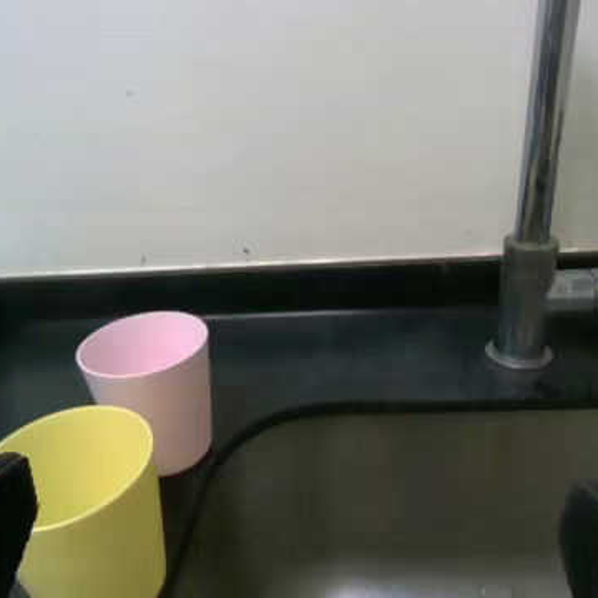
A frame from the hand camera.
**Question:** Sorting the image centre and the yellow cup at x=93, y=555 by x ascending, which comes first, the object or the centre?
Options: the centre | the object
**Answer:** the object

**Question:** Suppose the yellow cup at x=93, y=555 gets nudged to the right in the picture; would it end up more centred?
Options: yes | no
**Answer:** yes

**Question:** If the faucet must leave the photo by the nearest side, which way does it travel, left or right?
Options: left | right
**Answer:** right

**Question:** To push the faucet off the farther of the photo's left and right edges, which side of it do I poke, left or right?
Options: left | right
**Answer:** right

**Question:** Relative to the faucet, does the yellow cup at x=93, y=555 belong to the foreground or the background of the shot?
Options: the foreground | the background
**Answer:** the foreground

**Question:** If the photo is trimmed a little at a time from the top, which of the yellow cup at x=93, y=555 or the faucet gets cut off first?
Options: the yellow cup | the faucet
**Answer:** the faucet

